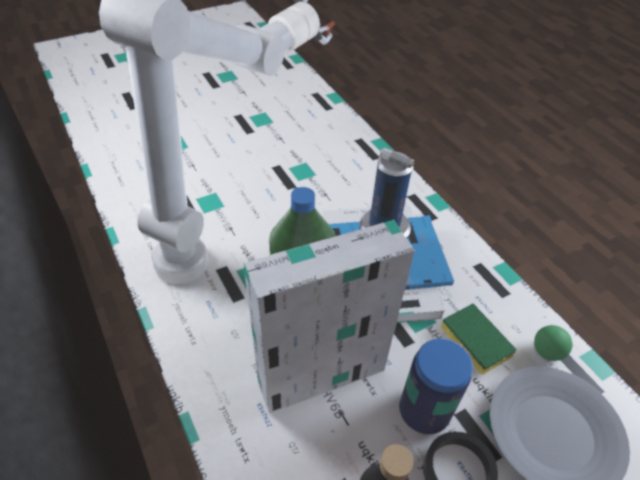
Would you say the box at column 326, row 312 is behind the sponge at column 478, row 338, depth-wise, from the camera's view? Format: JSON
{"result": false}
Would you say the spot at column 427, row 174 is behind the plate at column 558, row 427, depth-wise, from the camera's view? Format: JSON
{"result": true}
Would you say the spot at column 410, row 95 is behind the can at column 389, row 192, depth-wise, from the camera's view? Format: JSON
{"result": true}
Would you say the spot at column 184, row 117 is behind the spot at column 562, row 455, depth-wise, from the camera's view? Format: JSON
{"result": true}
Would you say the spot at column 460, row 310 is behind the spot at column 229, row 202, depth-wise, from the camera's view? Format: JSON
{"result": false}
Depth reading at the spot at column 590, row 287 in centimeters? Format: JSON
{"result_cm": 179.1}
